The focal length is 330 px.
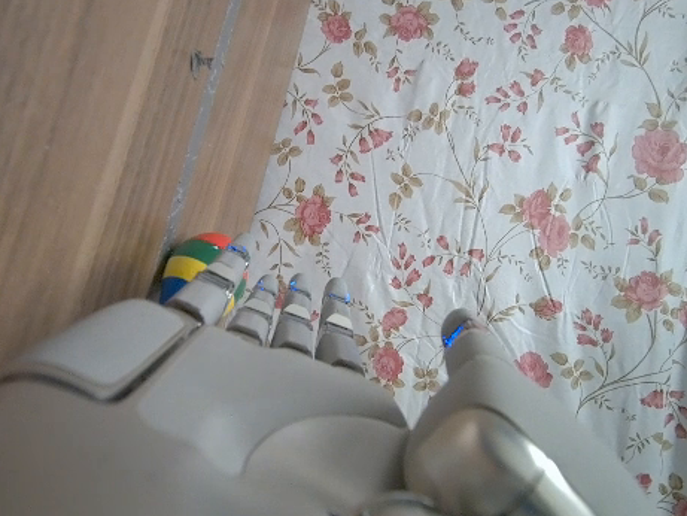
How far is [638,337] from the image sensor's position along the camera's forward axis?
0.56m

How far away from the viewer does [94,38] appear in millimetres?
126

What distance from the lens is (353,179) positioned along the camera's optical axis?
0.54 m

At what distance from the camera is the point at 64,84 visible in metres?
0.12

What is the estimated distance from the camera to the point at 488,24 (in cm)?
58.3

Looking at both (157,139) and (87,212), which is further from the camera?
(157,139)

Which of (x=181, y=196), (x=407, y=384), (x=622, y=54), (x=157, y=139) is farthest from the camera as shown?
(x=622, y=54)

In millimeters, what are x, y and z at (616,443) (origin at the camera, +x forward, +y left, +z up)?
(547, -418, -267)

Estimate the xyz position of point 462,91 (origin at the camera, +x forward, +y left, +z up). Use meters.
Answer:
(0.569, -0.189, 0.247)

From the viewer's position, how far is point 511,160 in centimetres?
56.9

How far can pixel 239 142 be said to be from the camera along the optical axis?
0.34m

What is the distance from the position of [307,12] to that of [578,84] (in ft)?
1.48

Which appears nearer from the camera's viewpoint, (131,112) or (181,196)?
(131,112)

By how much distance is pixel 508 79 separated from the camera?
579 mm

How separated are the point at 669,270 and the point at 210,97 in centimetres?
69.8

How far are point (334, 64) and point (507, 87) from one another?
28.2 centimetres

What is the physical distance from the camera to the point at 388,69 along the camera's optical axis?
0.56m

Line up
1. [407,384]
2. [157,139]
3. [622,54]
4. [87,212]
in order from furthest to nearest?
[622,54]
[407,384]
[157,139]
[87,212]

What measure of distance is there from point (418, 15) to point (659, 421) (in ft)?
2.29

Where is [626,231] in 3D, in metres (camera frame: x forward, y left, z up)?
(0.573, -0.442, 0.036)

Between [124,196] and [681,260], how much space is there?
2.487 ft

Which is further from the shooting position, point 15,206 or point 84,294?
point 84,294

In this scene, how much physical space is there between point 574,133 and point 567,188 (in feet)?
0.28
